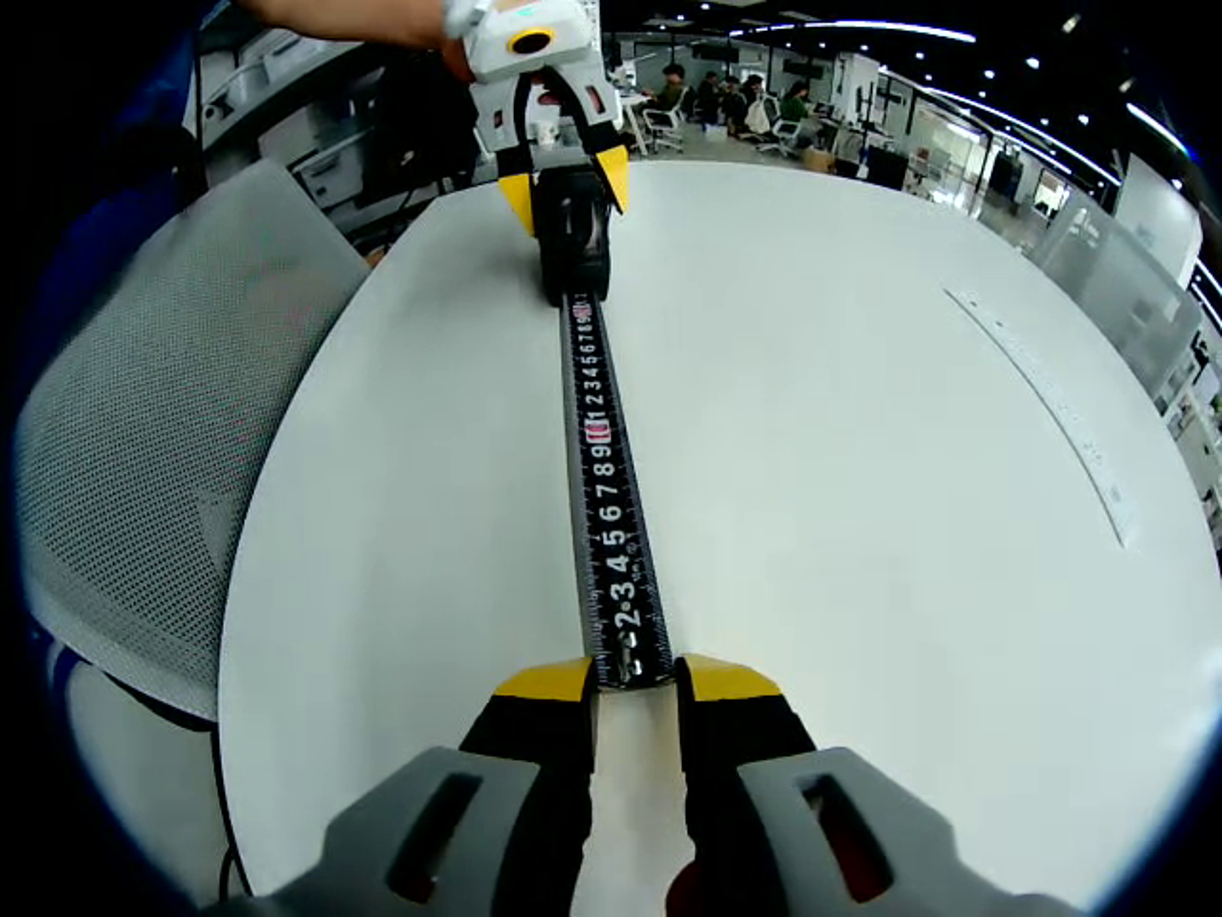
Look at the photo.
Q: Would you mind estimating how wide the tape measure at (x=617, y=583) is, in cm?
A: 2.4cm
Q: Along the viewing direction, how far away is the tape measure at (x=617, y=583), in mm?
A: 124mm
